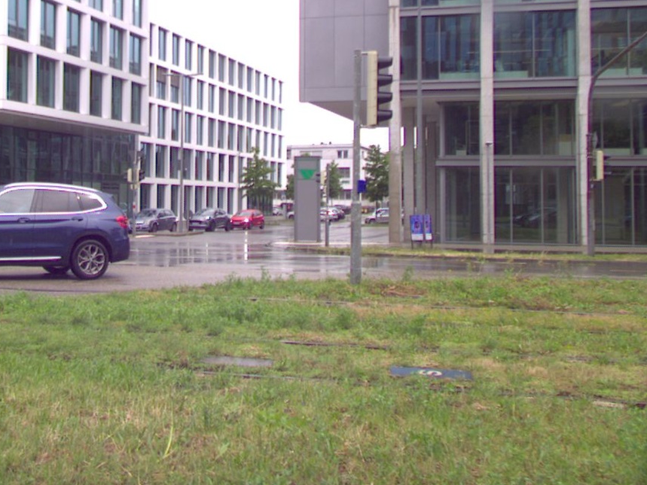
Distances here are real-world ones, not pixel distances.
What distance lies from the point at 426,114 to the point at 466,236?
746 cm

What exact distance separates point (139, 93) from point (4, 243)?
140ft

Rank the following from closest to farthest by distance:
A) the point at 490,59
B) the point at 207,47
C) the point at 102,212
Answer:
1. the point at 102,212
2. the point at 490,59
3. the point at 207,47

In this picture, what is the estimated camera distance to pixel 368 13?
3734cm

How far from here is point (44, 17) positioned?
41.1 m

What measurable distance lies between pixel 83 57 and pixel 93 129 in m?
4.56

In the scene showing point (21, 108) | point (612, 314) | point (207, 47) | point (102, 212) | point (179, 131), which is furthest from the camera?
point (207, 47)

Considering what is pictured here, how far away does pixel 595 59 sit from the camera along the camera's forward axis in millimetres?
36289

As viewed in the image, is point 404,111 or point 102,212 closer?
point 102,212

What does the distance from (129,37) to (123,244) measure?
133 ft

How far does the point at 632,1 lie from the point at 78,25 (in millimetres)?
30281

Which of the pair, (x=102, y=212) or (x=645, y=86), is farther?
(x=645, y=86)

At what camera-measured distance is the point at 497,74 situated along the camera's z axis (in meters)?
36.7

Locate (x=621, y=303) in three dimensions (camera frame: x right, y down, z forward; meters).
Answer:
(4.10, 0.79, 11.85)

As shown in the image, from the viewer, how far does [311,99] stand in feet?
123

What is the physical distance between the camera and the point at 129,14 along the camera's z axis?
50.0 meters

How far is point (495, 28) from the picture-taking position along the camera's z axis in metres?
36.2

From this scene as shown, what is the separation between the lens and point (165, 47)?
65382 millimetres

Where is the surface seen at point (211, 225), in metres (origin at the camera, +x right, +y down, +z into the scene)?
(-7.13, -1.02, 47.73)

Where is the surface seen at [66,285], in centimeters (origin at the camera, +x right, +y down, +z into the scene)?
(-432, 74, 1227)

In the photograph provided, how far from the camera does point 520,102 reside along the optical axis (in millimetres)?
38345

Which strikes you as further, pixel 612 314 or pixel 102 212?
pixel 102 212

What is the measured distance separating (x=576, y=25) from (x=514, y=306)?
2918 cm
